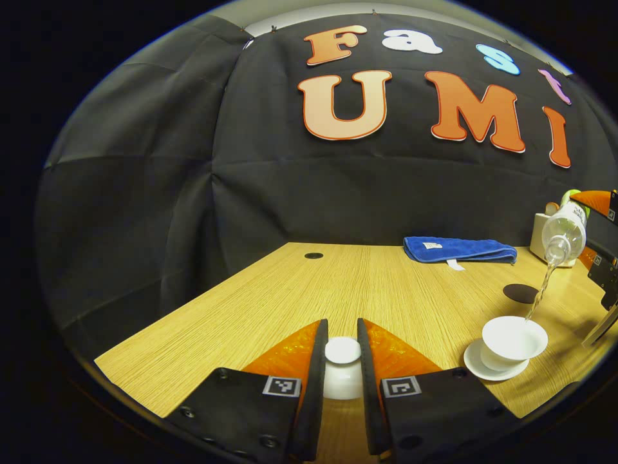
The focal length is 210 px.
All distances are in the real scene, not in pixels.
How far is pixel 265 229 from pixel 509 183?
0.891 meters

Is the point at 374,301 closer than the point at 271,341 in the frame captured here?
No

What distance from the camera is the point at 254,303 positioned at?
0.336m

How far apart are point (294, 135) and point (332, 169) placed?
19.1 centimetres

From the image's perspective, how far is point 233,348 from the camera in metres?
0.211

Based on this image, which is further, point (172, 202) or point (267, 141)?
point (267, 141)

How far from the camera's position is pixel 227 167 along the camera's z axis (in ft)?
2.163

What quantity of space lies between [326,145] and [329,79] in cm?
30.2

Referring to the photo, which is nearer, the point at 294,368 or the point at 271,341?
the point at 294,368

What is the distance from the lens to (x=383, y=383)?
0.059 meters

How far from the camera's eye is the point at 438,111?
0.447 meters

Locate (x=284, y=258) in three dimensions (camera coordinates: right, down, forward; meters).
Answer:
(-0.076, 0.088, 0.613)

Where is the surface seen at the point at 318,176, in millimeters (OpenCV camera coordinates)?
(29, -210, 660)

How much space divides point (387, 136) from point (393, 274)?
46.9 cm

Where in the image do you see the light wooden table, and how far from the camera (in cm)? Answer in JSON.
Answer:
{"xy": [314, 290], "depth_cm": 39.3}

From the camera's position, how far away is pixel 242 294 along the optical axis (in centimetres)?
36.5

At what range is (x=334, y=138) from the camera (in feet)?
1.987

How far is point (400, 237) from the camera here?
2.157 feet
